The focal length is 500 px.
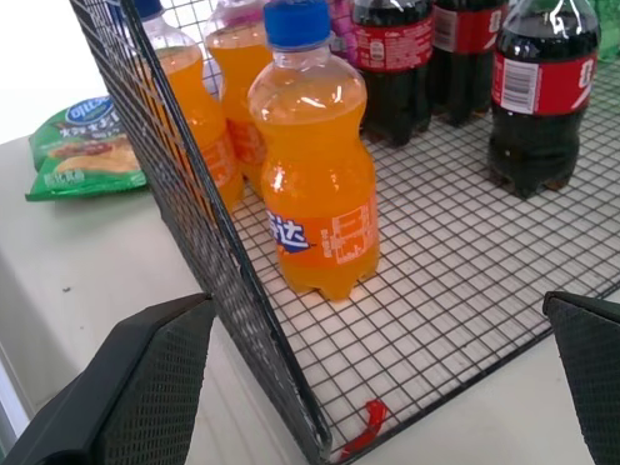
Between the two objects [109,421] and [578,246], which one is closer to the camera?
[109,421]

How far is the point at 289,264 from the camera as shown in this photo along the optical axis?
11.06 inches

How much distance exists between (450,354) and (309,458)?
0.296ft

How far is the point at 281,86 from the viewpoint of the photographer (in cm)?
22.6

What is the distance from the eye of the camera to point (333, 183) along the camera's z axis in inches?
9.68

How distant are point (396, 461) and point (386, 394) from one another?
3.5cm

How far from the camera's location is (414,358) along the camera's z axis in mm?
249

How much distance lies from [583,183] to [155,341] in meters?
0.351

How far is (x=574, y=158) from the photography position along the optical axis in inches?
12.59

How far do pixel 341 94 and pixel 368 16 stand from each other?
16.0 cm

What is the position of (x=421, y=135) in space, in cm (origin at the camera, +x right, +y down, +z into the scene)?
(9.7, -8.4, 42.2)

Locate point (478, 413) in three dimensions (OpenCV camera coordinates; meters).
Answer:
(0.079, 0.085, 0.219)

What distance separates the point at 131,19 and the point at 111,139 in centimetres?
33.5

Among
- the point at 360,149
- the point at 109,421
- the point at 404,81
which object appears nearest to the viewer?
the point at 109,421

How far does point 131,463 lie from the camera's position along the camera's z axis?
6.6 centimetres

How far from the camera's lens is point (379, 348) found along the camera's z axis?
258 mm

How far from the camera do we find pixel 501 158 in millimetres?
334

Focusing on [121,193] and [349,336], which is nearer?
[349,336]

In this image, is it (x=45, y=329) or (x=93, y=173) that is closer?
(x=45, y=329)

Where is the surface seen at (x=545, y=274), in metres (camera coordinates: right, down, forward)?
(0.140, 0.025, 0.280)

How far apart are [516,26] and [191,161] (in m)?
0.239

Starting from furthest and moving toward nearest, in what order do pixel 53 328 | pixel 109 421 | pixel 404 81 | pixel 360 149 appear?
pixel 404 81 > pixel 53 328 > pixel 360 149 > pixel 109 421

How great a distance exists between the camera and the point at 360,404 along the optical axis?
0.764 ft
